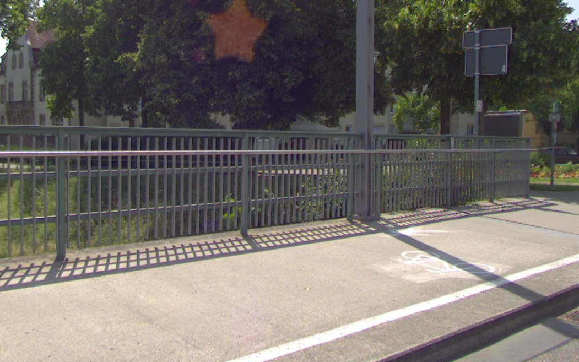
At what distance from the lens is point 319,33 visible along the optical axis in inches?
790

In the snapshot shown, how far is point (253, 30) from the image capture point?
18.8 metres

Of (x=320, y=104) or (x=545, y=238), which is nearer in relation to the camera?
(x=545, y=238)

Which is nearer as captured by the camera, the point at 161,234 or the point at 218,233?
the point at 218,233

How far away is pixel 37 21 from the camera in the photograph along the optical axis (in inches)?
1126

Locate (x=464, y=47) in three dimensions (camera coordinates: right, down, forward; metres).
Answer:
(4.69, -3.54, 15.64)

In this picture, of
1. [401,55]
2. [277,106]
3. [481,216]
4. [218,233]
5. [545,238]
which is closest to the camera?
[545,238]

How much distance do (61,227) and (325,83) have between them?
11.2 m

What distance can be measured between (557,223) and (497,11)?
7963 millimetres

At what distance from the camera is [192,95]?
17427mm

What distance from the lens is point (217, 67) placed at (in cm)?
1881

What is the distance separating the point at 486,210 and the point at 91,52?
24.9 meters

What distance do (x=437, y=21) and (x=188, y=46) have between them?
312 inches

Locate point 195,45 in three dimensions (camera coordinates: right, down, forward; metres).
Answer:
(-3.58, -4.99, 20.42)

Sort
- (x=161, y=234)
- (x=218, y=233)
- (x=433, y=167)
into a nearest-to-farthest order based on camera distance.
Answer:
1. (x=433, y=167)
2. (x=218, y=233)
3. (x=161, y=234)

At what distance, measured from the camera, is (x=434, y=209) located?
10.1 metres

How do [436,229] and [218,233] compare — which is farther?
[218,233]

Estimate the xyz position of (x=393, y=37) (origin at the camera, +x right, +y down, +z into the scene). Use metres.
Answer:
(2.94, -3.99, 16.22)

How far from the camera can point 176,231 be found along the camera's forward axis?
16.9 m

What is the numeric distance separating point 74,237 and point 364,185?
45.1 ft

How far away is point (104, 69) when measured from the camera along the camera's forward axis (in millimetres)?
24221

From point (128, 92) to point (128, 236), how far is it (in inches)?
357

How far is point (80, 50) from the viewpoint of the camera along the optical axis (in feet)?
96.7
